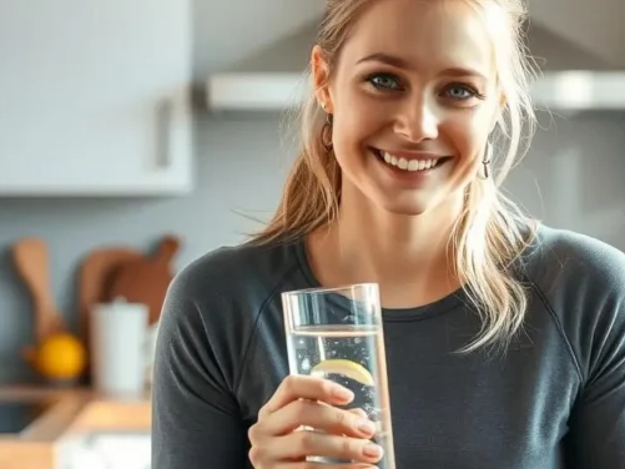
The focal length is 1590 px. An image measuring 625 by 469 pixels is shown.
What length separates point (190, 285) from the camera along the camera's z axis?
183 cm

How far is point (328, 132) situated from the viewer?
76.0 inches

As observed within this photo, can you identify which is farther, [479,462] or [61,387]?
[61,387]

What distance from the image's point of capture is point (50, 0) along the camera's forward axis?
141 inches

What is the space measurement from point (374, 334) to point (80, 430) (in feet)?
6.95

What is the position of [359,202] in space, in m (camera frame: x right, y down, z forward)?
(0.06, -0.04, 1.88)

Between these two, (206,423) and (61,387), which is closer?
(206,423)

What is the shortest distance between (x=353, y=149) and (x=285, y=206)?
246 mm

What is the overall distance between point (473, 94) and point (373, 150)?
0.12 meters

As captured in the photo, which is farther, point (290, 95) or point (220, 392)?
point (290, 95)

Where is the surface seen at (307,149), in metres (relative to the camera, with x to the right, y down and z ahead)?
(-0.01, -0.10, 1.94)

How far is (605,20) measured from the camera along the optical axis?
3.88 m

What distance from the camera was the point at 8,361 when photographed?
12.9 ft

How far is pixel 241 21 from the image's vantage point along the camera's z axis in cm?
392

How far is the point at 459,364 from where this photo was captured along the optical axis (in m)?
1.79

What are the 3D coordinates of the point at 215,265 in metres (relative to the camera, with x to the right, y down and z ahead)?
(-0.11, 0.04, 1.85)

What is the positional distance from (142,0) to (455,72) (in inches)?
79.4

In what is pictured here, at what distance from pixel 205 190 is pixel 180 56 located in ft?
1.49

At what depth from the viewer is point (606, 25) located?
388cm

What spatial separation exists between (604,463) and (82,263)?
7.66 ft

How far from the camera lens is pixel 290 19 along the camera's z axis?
12.8ft
